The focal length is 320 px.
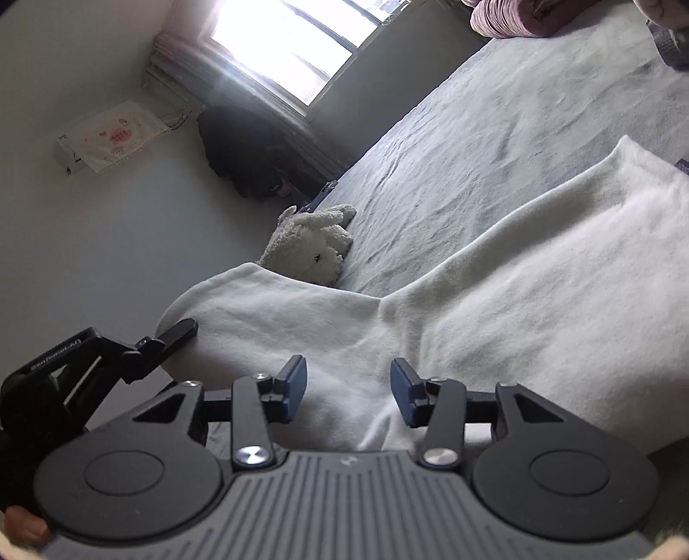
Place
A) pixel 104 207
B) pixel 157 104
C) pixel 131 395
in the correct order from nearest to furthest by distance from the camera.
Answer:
pixel 131 395
pixel 104 207
pixel 157 104

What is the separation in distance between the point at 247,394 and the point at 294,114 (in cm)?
258.0

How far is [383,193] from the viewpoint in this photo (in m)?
0.567

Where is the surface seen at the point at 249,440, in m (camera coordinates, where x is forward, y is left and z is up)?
(0.062, 0.021, -0.034)

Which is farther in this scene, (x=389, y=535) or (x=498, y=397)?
(x=498, y=397)

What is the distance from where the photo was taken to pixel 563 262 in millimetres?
129

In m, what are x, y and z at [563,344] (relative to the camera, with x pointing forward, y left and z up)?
(0.106, -0.087, -0.023)

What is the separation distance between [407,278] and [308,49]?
2.536 m

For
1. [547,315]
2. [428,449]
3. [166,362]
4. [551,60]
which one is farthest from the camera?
[551,60]

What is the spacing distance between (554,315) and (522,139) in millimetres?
226

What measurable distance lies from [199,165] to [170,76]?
1.010m

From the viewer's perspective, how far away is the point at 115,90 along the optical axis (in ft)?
5.907

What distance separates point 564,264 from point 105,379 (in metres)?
0.237

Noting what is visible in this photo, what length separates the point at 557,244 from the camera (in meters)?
0.140

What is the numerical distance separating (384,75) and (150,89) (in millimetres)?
2151

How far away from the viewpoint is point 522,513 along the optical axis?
0.037 m

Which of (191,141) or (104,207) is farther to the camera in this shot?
(191,141)

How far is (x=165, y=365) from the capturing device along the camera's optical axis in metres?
0.179

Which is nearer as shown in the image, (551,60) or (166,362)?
(166,362)

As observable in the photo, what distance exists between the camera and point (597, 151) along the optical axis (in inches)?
6.09

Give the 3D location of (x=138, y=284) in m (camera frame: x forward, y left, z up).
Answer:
(1.617, 1.237, 0.005)

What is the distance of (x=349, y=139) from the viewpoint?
2.308 metres

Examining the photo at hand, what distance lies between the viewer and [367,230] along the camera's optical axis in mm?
509
